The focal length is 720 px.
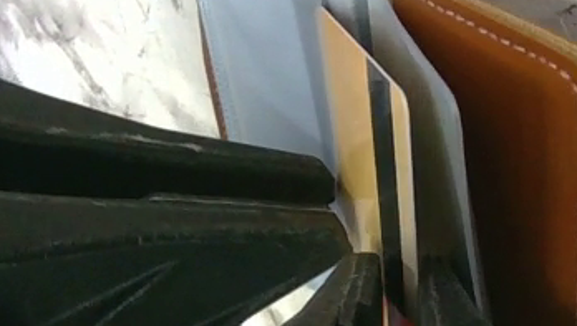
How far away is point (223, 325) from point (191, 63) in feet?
0.398

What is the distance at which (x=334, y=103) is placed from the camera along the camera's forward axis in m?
0.160

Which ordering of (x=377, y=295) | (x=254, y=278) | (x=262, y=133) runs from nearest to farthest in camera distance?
1. (x=377, y=295)
2. (x=254, y=278)
3. (x=262, y=133)

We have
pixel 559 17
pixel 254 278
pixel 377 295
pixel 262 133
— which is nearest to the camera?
pixel 559 17

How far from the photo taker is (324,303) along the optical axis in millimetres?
112

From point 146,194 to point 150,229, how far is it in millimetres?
23

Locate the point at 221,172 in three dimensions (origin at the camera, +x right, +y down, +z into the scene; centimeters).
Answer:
(-1.4, 0.2, 16.7)

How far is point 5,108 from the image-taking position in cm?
15.9

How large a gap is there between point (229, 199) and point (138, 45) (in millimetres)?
156

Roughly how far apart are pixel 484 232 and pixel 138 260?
6.7 cm

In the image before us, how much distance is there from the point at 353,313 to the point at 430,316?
1.2 centimetres

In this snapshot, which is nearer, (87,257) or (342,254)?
(87,257)

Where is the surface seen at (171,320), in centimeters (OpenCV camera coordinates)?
(-2.4, 3.4, 16.1)

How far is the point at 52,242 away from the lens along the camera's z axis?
135 millimetres

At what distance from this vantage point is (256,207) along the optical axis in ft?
0.516

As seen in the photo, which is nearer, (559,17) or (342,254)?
(559,17)

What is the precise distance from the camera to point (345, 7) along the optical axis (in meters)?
0.149

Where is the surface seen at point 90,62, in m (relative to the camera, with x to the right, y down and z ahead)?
(-0.097, -0.050, 0.386)

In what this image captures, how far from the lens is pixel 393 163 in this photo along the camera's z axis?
5.20 inches

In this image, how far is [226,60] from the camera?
7.63 inches

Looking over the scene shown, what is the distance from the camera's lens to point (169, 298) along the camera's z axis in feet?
0.513

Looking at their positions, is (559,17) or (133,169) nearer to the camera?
(559,17)

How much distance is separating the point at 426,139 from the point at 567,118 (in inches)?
1.15
